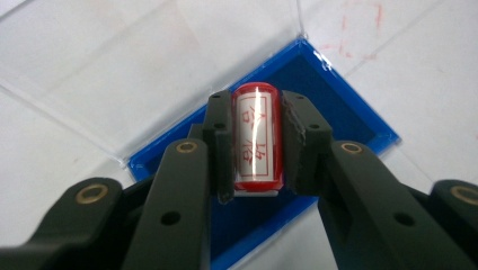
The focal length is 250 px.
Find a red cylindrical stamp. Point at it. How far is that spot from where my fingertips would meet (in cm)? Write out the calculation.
Where the fingertips would meet: at (249, 124), depth ≈ 10.8 cm
Red cylindrical stamp: at (256, 97), depth ≈ 9.7 cm
Forward = object depth - fingertip depth = 9.7 - 10.8 = -1.1 cm
Right of the fingertips ≈ 0.2 cm
Down from the fingertips ≈ -1.0 cm
Straight-line distance = sqrt(forward^2 + right^2 + down^2) = sqrt((-1.1)^2 + 0.2^2 + (-1.0)^2) = 1.5 cm
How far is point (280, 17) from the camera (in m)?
0.174
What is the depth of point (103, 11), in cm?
19.2
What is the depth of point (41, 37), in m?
0.193
